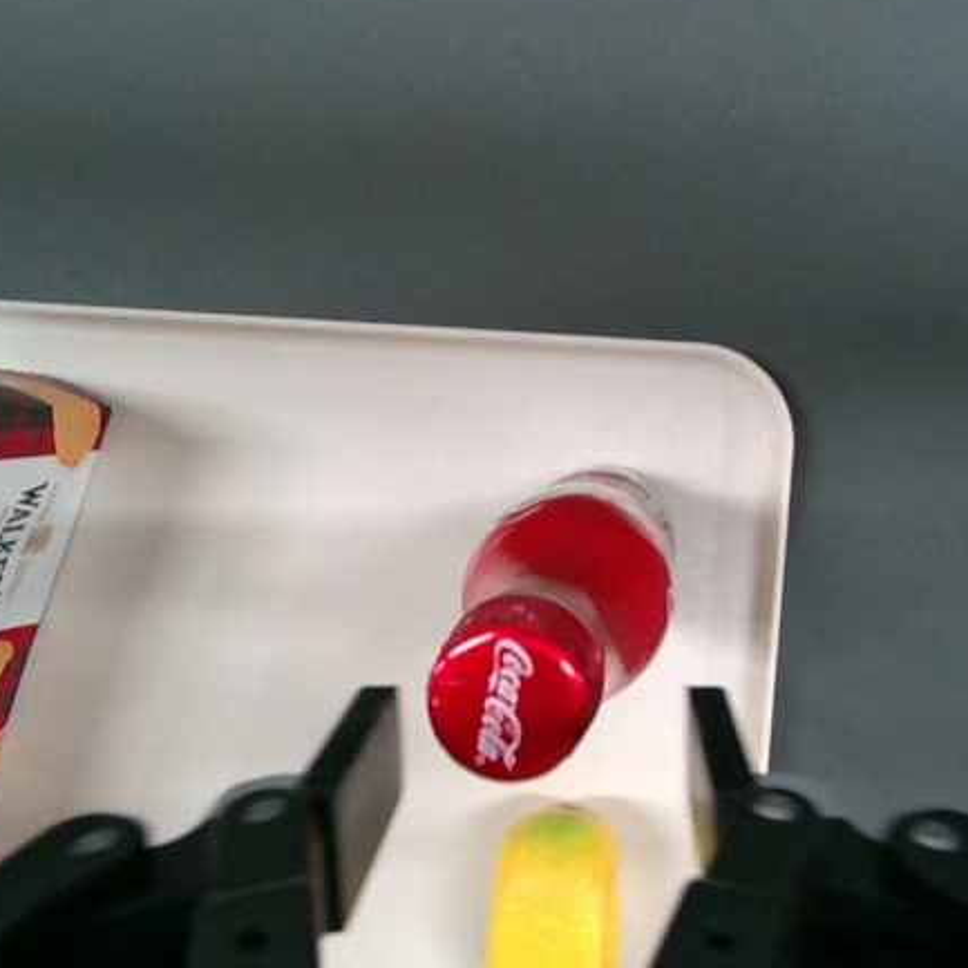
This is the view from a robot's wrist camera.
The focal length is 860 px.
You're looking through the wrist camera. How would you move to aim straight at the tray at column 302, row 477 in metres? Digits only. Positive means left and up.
0.101, 0.013
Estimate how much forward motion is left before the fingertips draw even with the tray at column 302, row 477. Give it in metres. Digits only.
0.183
